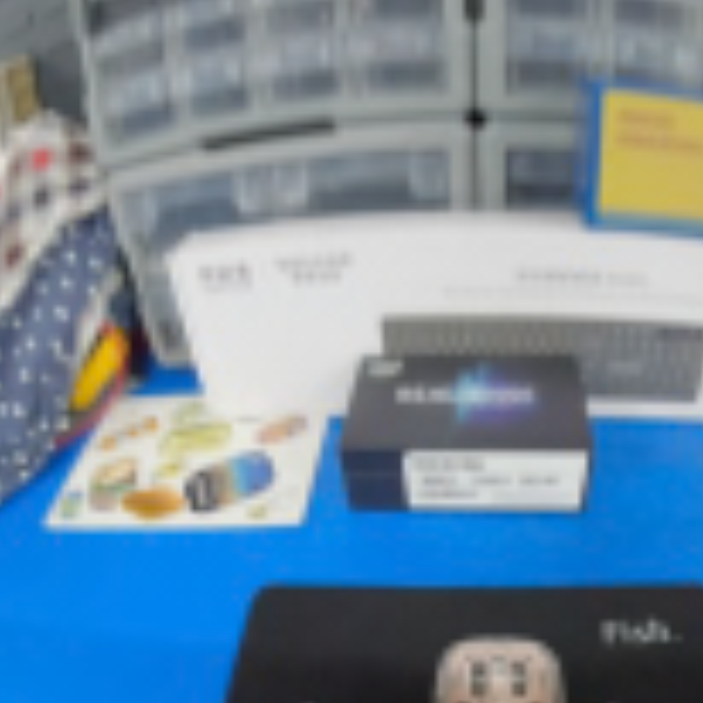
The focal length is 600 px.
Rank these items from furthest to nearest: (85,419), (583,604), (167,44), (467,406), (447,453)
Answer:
(85,419) > (167,44) > (467,406) > (447,453) > (583,604)

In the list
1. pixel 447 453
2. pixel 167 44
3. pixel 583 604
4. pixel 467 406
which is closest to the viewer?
pixel 583 604

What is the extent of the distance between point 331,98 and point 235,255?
0.127 meters

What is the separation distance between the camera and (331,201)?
42.8 cm

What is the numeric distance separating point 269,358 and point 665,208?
0.282 m

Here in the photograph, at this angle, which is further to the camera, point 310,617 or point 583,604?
point 310,617

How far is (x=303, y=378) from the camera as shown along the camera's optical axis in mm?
435

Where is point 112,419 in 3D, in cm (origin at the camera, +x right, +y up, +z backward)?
(-21.3, -5.0, -49.9)

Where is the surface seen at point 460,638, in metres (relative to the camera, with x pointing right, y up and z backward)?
(0.053, -0.144, -0.273)

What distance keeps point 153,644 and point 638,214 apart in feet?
1.244

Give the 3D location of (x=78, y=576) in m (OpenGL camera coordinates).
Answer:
(-0.191, -0.138, -0.353)

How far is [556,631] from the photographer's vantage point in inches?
10.48

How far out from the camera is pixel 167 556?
14.07 inches

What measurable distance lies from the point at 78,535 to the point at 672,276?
439 mm

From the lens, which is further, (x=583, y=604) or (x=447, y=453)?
(x=447, y=453)

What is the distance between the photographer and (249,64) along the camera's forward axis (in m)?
0.387

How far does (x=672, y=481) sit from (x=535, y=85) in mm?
279

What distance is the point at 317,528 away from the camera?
1.174ft

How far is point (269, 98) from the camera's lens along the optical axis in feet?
1.311

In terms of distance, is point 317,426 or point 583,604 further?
point 317,426

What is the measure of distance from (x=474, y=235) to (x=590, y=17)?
0.174 m

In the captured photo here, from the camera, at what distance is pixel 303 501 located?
1.242 feet

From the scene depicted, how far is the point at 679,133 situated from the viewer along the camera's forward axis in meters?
0.291
